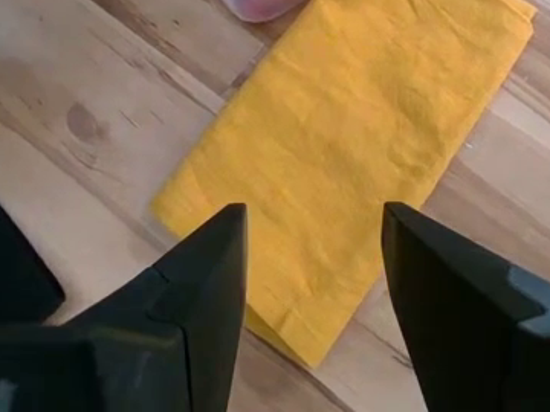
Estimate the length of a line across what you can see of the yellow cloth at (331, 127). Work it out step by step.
True span ≈ 12.1 cm
Endpoints: (251, 73), (429, 194)
Span in the image = √((429 − 251)² + (194 − 73)²) = 215 px
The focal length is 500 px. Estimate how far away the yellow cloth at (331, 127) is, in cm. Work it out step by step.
Distance from the camera = focal length × true span ÷ span in the image = 500 × 12.1 ÷ 215 = 28.1 cm
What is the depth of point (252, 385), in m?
0.260
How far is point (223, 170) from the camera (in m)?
0.278
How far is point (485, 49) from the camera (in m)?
0.287
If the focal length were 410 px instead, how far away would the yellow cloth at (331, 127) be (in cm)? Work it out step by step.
Distance from the camera = focal length × true span ÷ span in the image = 410 × 12.1 ÷ 215 = 23.1 cm
